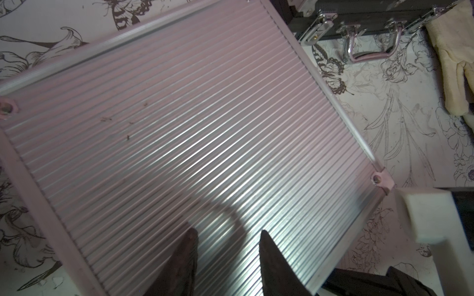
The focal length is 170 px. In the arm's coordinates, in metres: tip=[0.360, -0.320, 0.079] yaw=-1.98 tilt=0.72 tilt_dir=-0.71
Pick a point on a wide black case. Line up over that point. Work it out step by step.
Wide black case: at (358, 10)
Where the gripper would land: (224, 233)
Gap right in the image ≈ 0.161 m
Gap up in the image ≈ 0.214 m
Image right, in the arm's axes = (cos(yaw), sin(yaw)) = (cos(-1.98), sin(-1.98)) = (-0.398, -0.917)
Image up, in the arm's axes = (-sin(yaw), cos(yaw)) = (0.917, -0.398)
Move = gap right × image right + gap up × image up = 0.161 × (-0.398, -0.917) + 0.214 × (0.917, -0.398) = (0.132, -0.233) m
Goal = tip + move = (0.360, -0.320) + (0.132, -0.233) = (0.492, -0.553) m
Length of the move = √(0.132² + (-0.233)²) = 0.268 m
Lined up to begin with (within 0.02 m)? 0.268 ≥ 0.02, so no
